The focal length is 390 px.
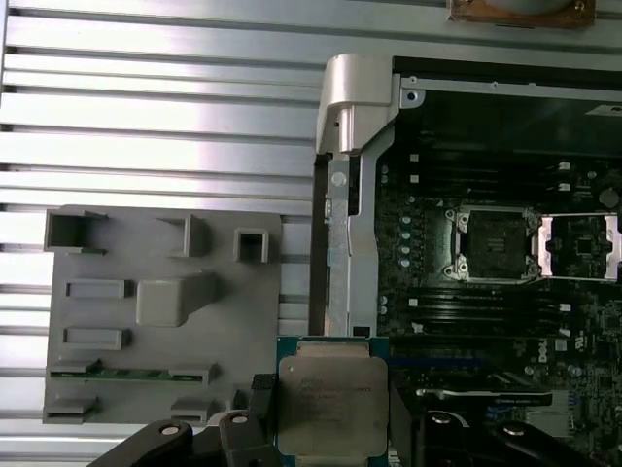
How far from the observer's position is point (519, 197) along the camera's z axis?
377mm

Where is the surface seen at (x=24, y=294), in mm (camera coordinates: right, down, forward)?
(-280, 56, 376)

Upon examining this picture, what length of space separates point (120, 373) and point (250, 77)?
1.040 ft

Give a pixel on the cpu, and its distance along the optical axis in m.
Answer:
(330, 397), 0.149 m

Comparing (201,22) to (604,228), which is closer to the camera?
(604,228)

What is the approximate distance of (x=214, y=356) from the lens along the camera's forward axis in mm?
373

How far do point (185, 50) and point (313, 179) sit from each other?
189 mm

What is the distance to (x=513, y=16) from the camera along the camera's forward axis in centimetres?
40.3

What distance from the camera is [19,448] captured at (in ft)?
1.20

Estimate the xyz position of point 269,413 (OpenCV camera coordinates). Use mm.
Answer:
(-13, 59, 130)

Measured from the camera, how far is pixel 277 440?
0.15m

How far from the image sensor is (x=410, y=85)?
0.744ft

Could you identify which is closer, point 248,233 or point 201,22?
point 248,233

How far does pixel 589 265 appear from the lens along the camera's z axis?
14.89 inches

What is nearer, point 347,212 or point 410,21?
point 347,212

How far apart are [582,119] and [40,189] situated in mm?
480

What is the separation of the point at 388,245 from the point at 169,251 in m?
0.20

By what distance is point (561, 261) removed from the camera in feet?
1.24
